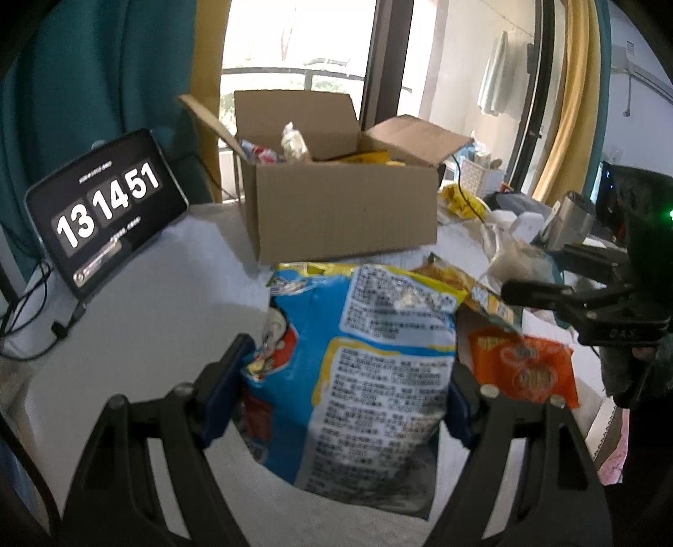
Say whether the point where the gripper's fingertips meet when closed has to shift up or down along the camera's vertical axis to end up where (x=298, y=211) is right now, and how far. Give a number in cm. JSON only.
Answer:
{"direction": "up", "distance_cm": 9.9}

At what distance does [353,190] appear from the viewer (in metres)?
0.288

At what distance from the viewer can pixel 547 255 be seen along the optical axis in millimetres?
161

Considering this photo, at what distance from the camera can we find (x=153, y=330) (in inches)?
8.42

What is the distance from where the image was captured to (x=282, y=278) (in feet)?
0.374

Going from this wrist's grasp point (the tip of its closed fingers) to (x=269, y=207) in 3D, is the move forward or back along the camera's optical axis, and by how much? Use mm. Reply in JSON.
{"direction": "forward", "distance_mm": 123}

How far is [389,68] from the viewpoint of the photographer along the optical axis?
44.2 cm

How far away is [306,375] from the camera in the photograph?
84 mm

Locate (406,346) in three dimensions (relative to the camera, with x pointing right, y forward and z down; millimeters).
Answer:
(27, 90, 27)

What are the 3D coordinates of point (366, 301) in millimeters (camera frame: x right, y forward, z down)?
(13, 99, 11)

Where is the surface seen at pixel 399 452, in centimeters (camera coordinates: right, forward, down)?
(2.3, 7.1, 6.2)

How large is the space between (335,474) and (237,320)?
8.05 inches

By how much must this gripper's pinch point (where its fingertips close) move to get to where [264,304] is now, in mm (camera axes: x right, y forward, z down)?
(-76, 142, 0)

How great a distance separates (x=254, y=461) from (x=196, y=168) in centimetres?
46.5

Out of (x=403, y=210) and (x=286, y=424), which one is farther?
(x=403, y=210)

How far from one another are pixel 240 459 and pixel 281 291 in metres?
0.144

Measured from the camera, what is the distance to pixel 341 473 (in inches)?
2.78

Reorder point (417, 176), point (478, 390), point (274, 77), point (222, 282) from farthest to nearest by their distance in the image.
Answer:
point (274, 77), point (417, 176), point (222, 282), point (478, 390)

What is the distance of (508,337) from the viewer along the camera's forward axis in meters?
0.230

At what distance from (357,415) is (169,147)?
1.517ft

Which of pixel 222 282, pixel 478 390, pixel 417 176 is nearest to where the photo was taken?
pixel 478 390

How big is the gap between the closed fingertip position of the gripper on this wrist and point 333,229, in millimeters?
184

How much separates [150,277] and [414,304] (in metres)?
0.315

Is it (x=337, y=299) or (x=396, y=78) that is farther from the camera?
(x=396, y=78)

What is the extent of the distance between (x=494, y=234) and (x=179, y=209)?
1.403 ft

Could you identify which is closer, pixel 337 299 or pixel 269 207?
pixel 337 299

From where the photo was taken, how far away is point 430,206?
0.349 meters
